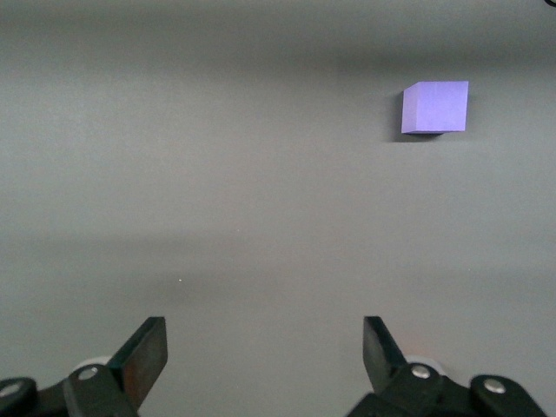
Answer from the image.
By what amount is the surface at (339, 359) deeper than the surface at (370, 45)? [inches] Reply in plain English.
3.0 inches, approximately.
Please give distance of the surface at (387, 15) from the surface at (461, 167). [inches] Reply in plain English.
Roughly 9.3 inches in a straight line.
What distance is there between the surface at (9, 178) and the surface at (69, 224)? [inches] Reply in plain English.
I'd say 4.5 inches.
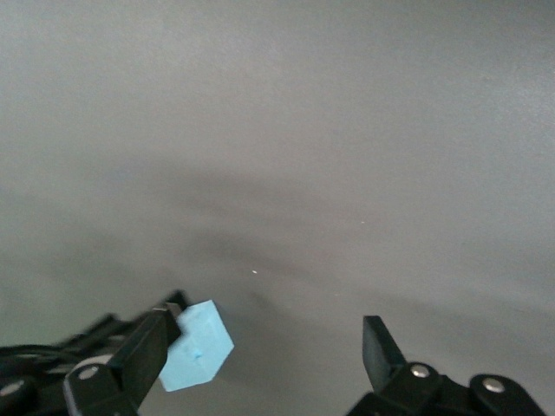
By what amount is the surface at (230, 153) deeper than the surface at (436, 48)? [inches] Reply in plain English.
2.5 inches, approximately.
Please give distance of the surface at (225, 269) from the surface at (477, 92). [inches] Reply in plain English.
Roughly 11.3 inches in a straight line.
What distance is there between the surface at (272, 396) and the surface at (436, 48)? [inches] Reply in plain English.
I'd say 15.3 inches.
